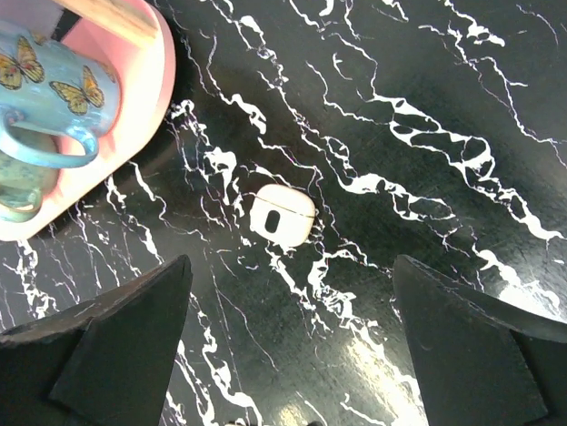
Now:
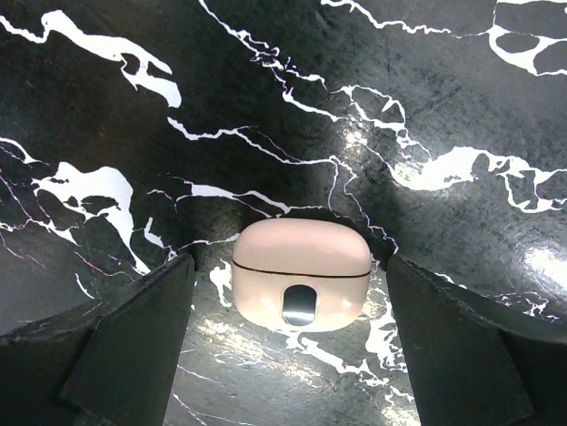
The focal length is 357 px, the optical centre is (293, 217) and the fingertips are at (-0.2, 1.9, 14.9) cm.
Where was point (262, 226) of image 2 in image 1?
[273, 185]
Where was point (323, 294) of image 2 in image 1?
[282, 217]
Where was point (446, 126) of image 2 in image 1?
[366, 162]
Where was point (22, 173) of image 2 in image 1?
[203, 148]
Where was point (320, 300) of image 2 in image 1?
[281, 220]
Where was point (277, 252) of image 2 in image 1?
[272, 194]
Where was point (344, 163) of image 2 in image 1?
[319, 170]
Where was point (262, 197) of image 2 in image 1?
[281, 179]
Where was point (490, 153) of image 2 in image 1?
[386, 180]
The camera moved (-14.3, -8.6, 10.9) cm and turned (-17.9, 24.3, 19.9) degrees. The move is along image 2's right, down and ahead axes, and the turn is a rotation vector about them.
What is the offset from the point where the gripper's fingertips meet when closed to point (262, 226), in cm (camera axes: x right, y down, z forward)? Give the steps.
Same point in image 1: (273, 185)
Lens distortion: small
Without the rotation = (273, 185) rotated by (17.9, -24.3, -19.9) degrees = (65, 95)
Disparity in x = 65 - 262 = -197 px
Pixels from centre = 65 - 293 = -228 px
Depth = (focal length * move right - pixels from centre * move ahead) / disparity = (357 * (-14.3) - (-228) * 10.9) / (-197) = (-5105.1 - (-2485.2)) / (-197) = -2619.9 / (-197) = 13.3 cm
Right of the camera = (x - centre x) * depth / focal length = (262 - 293) * 13.3 / 357 = -1.2 cm
Down from the camera = (y - centre y) * depth / focal length = (226 - 217) * 13.3 / 357 = 0.3 cm
Offset = (right, down, depth) - fingertips = (-1.2, 0.3, 13.3) - (-0.2, 1.9, 14.9) = (-1.0, -1.6, -1.6) cm
Between the fingers? no
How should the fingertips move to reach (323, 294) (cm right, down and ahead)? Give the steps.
Same point in image 1: (282, 217)
Lens distortion: small
Without the rotation = (282, 217) rotated by (17.9, -24.3, -19.9) degrees = (95, 130)
Disparity in x = 95 - 323 = -228 px
Pixels from centre = 95 - 293 = -198 px
Depth = (focal length * move right - pixels from centre * move ahead) / disparity = (357 * (-14.3) - (-198) * 10.9) / (-228) = (-5105.1 - (-2158.2)) / (-228) = -2946.9 / (-228) = 12.9 cm
Right of the camera = (x - centre x) * depth / focal length = (323 - 293) * 12.9 / 357 = 1.1 cm
Down from the camera = (y - centre y) * depth / focal length = (294 - 217) * 12.9 / 357 = 2.8 cm
Offset = (right, down, depth) - fingertips = (1.1, 2.8, 12.9) - (-0.2, 1.9, 14.9) = (1.3, 0.9, -2.0) cm
Between the fingers? yes
